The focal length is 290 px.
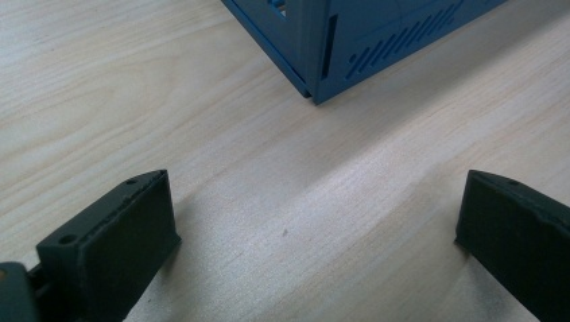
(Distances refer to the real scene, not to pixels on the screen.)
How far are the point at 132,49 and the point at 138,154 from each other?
0.061 meters

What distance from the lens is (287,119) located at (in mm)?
125

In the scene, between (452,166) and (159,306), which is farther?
(452,166)

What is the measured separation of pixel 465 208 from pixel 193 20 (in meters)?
0.149

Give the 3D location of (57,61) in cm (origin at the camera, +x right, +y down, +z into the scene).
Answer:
(-11.0, -4.8, 14.1)

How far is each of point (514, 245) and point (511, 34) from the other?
133 mm

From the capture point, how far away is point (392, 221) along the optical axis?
10.5 cm

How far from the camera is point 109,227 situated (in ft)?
0.203

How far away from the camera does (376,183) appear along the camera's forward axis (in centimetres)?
11.1

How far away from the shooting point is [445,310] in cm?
9.2

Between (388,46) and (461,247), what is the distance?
3.22 inches

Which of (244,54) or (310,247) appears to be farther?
(244,54)

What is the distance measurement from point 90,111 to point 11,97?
0.126ft

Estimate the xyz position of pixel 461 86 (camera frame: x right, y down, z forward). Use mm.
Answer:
(80, -34, 132)

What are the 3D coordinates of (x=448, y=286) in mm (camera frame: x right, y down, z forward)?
(53, 41, 95)

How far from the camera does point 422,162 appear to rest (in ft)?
0.378

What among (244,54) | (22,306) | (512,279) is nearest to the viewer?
(22,306)

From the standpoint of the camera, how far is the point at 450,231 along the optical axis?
10.3 centimetres

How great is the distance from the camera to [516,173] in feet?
0.370

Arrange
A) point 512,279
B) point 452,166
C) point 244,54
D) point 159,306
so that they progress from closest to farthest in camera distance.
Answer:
point 512,279 < point 159,306 < point 452,166 < point 244,54

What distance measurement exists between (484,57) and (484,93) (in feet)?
0.076

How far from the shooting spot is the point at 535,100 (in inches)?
5.05
